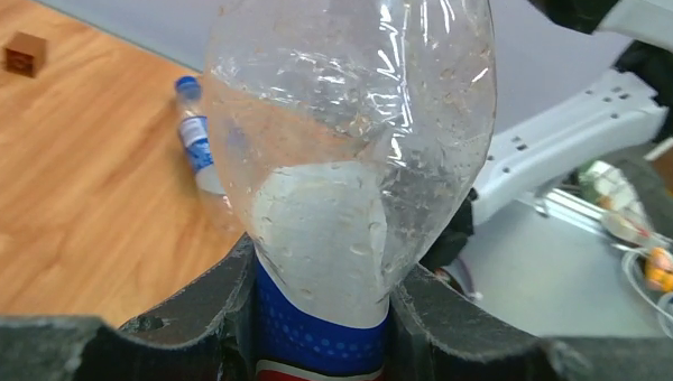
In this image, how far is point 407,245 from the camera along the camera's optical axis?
3.34 inches

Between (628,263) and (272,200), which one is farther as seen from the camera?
(628,263)

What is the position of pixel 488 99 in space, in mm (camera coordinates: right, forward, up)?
(29, 93, 18)

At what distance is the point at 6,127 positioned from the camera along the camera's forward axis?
0.472 metres

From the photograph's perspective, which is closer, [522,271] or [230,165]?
[230,165]

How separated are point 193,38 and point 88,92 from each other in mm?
224

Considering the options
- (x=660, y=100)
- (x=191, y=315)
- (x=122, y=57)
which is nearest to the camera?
(x=191, y=315)

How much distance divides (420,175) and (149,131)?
0.525 m

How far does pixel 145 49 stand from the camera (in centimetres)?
72.4

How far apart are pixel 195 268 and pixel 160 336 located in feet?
1.313

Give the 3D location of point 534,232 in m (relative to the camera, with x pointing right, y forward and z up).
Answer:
(0.291, 0.721, -0.061)

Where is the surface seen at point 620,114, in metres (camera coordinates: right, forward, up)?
(0.249, 0.425, 0.066)

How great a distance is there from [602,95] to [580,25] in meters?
0.180

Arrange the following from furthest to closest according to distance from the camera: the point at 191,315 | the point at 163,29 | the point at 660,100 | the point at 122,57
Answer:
the point at 163,29, the point at 122,57, the point at 660,100, the point at 191,315

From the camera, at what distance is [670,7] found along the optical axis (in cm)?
32.9

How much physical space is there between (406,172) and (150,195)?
1.483ft

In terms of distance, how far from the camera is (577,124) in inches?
17.01

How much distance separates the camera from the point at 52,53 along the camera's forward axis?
0.577 meters

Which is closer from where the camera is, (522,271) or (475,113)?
(475,113)

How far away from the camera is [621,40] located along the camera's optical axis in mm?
638

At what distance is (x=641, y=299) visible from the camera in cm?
70.4

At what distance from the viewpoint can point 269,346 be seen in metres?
0.094

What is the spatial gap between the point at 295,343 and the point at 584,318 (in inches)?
25.14
